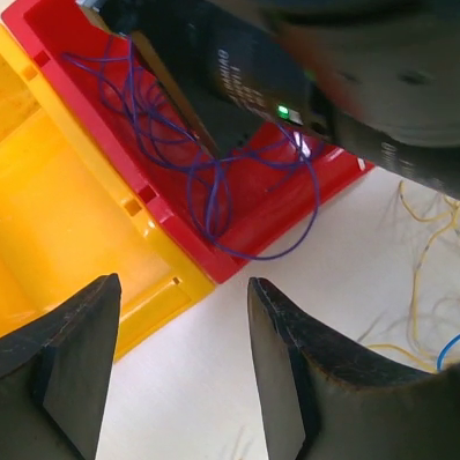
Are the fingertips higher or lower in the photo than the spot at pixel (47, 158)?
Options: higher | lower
lower
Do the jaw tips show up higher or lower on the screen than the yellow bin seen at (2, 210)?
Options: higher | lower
lower
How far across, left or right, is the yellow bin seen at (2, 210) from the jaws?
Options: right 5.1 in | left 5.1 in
left 5.1 in
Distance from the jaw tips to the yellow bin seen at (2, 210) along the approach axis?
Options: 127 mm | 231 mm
127 mm
